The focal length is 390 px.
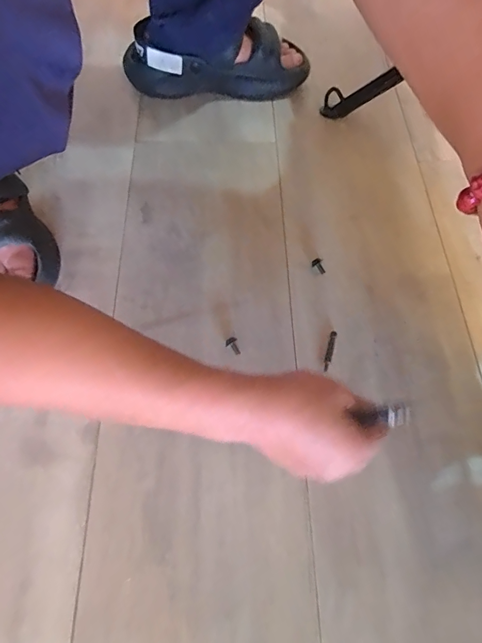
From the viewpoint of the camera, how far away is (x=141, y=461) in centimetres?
36.7

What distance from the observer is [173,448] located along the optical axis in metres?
0.372

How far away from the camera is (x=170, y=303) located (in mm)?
433

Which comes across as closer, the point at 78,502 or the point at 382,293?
the point at 78,502

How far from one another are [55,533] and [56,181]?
41.8 centimetres

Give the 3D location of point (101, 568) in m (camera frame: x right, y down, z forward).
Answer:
(-0.117, 0.209, 0.326)

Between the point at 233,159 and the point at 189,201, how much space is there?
0.310ft

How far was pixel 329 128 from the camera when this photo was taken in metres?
0.567

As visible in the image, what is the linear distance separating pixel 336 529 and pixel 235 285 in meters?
0.267

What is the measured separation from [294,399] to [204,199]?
323 millimetres

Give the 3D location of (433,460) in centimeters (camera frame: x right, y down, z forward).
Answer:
(18.7, 13.5, 37.5)

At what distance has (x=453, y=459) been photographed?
375mm

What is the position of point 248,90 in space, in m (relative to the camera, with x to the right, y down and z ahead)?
(0.011, -0.335, 0.560)

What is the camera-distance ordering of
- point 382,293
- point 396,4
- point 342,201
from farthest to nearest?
point 342,201 → point 382,293 → point 396,4

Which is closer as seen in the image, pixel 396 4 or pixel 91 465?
pixel 396 4

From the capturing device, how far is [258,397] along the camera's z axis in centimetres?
27.7

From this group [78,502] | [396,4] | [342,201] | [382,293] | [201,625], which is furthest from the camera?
[342,201]

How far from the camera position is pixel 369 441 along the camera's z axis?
0.280 metres

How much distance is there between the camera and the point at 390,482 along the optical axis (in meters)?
0.367

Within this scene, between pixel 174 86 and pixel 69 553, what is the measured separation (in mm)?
583

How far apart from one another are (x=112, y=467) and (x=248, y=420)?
166mm

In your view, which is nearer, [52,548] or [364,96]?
[52,548]

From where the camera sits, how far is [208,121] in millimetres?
560
